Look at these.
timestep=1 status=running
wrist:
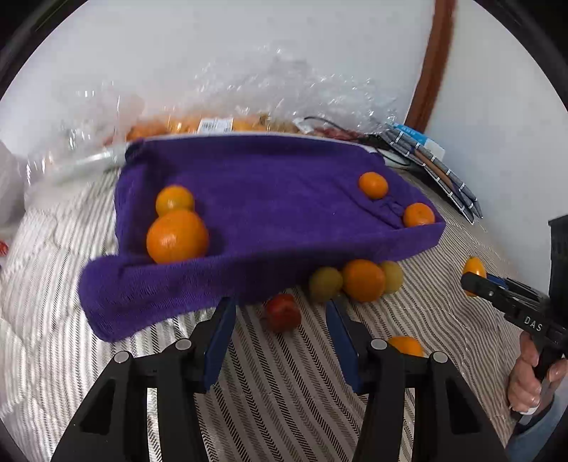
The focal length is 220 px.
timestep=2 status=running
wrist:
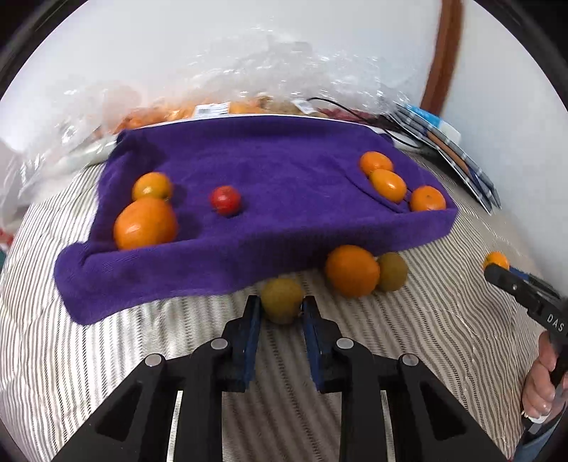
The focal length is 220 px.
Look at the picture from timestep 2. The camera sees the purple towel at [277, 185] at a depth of 0.201 metres.
